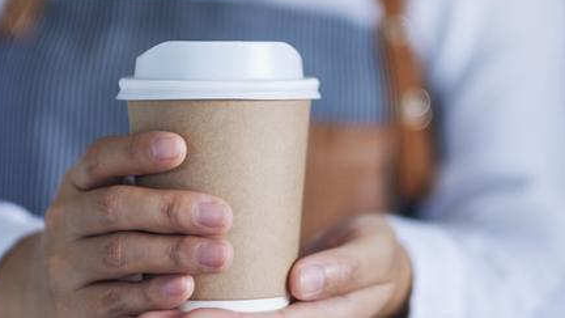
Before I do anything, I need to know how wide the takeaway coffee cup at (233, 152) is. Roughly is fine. 3 inches
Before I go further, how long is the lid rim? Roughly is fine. 4 inches
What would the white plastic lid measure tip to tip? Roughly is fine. 3 inches
